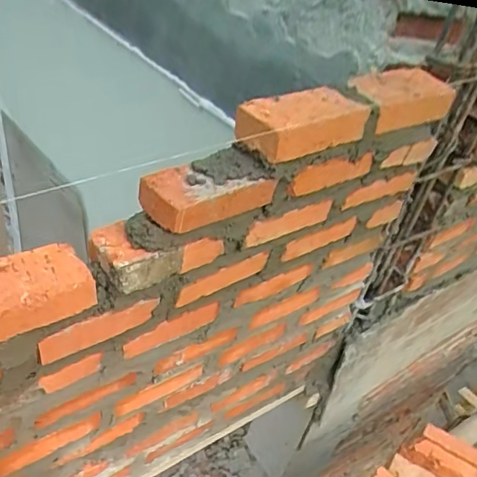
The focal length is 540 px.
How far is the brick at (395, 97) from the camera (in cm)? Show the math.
Edges: (348, 82), (455, 96)
True size ≈ 14.2 cm
Size in pixels = √((455 - 348)² + (96 - 82)²) = 108 px
Distance from the camera = focal length · true size / size in pixels = 540 · 14.2 / 108 = 71.0 cm
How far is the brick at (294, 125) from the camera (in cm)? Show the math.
Edges: (234, 136), (370, 112)
True size ≈ 16.0 cm
Size in pixels = √((370 - 234)² + (136 - 112)²) = 138 px
Distance from the camera = focal length · true size / size in pixels = 540 · 16.0 / 138 = 62.6 cm
